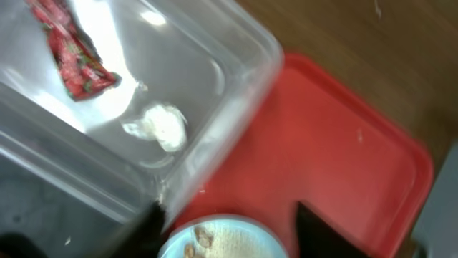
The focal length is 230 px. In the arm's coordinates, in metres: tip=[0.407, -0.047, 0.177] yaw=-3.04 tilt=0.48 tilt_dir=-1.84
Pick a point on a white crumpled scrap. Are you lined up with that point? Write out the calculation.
White crumpled scrap: pixel (164, 125)
Going straight down, the gripper lands at: (198, 156)
Gap right in the picture ~ -0.039 m
Gap up in the picture ~ 0.035 m
Picture right, in the arm's axes = (cos(yaw), sin(yaw)) = (cos(-3.04), sin(-3.04)) = (-0.995, -0.101)
Picture up, in the arm's axes = (-sin(yaw), cos(yaw)) = (0.101, -0.995)
Move = gap right * picture right + gap up * picture up = -0.039 * (-0.995, -0.101) + 0.035 * (0.101, -0.995) = (0.042, -0.031) m
New position = tip + move = (0.407, -0.047) + (0.042, -0.031) = (0.449, -0.078) m
Length of the move = sqrt(0.042**2 + (-0.031)**2) = 0.052 m
Lined up (within 0.02 m)? 0.052 >= 0.02, so no
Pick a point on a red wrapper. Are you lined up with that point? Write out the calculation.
Red wrapper: pixel (71, 53)
Going straight down, the gripper lands at: (198, 156)
Gap right in the picture ~ -0.137 m
Gap up in the picture ~ 0.110 m
Picture right, in the arm's axes = (cos(yaw), sin(yaw)) = (cos(-3.04), sin(-3.04)) = (-0.995, -0.101)
Picture up, in the arm's axes = (-sin(yaw), cos(yaw)) = (0.101, -0.995)
Move = gap right * picture right + gap up * picture up = -0.137 * (-0.995, -0.101) + 0.110 * (0.101, -0.995) = (0.147, -0.096) m
New position = tip + move = (0.407, -0.047) + (0.147, -0.096) = (0.554, -0.143) m
Length of the move = sqrt(0.147**2 + (-0.096)**2) = 0.176 m
Lined up (within 0.02 m)? 0.176 >= 0.02, so no
